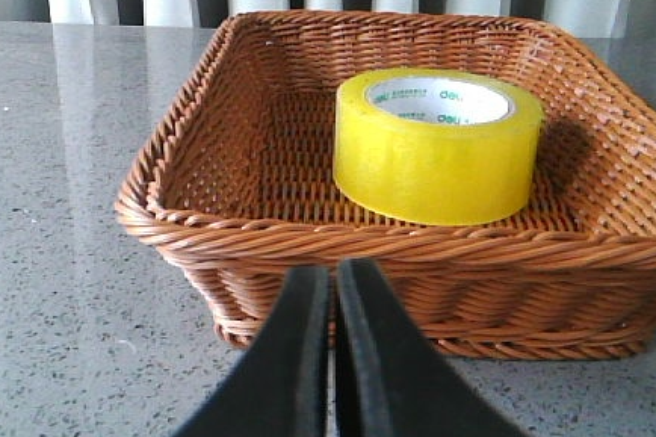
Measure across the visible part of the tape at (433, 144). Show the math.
Physical size ≈ 10.4 cm
Opposite edges: (336, 138), (534, 155)
Apparent size = √((534 - 336)² + (155 - 138)²) = 199 px
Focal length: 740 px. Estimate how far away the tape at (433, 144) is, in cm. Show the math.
Distance from the camera = focal length × physical size / apparent size = 740 × 10.4 / 199 = 38.7 cm
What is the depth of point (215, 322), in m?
0.298
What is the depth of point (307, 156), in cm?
45.1
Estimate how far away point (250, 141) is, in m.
0.447
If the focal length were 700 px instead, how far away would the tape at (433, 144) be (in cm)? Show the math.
Distance from the camera = focal length × physical size / apparent size = 700 × 10.4 / 199 = 36.6 cm
